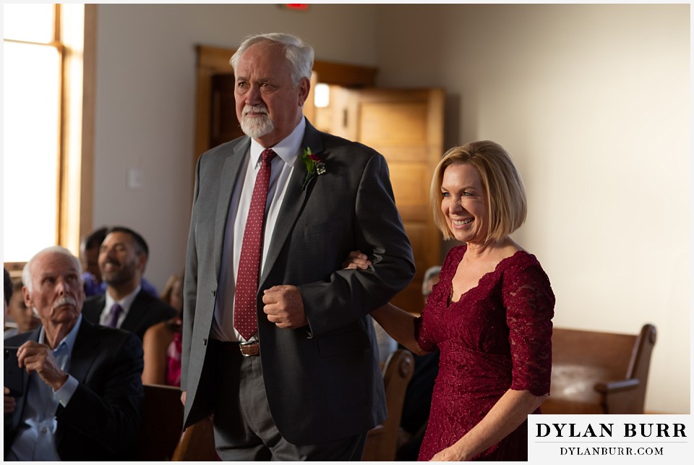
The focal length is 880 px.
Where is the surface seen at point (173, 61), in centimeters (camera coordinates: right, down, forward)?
(-137, -135, 695)

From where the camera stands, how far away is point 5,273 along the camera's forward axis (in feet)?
10.8

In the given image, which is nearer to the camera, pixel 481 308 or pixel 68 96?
pixel 481 308

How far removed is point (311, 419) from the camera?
7.20 feet

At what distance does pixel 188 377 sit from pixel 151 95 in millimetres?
4846

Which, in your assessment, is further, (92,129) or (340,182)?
(92,129)

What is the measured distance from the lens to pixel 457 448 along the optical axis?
1.81 m

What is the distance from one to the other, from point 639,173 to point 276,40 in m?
4.89

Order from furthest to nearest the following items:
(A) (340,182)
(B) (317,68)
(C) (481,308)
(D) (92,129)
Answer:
(B) (317,68)
(D) (92,129)
(A) (340,182)
(C) (481,308)

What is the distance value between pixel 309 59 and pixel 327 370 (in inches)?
32.7

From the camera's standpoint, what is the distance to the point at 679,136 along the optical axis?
634cm

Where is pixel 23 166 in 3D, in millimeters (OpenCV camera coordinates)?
(-2356, -479, 6375)

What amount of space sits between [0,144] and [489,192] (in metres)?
1.47

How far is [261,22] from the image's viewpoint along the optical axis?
7426 millimetres

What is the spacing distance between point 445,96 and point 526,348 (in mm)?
6297

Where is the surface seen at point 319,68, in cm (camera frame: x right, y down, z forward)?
(-24, -147, 782)

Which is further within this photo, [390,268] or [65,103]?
[65,103]

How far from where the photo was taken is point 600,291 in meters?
6.82

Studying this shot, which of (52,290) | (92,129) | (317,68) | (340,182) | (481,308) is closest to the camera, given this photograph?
(481,308)

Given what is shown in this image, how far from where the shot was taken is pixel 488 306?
187 cm

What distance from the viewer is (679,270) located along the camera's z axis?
6355 mm

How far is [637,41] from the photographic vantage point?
21.6 feet

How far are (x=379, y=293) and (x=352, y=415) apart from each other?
0.33m
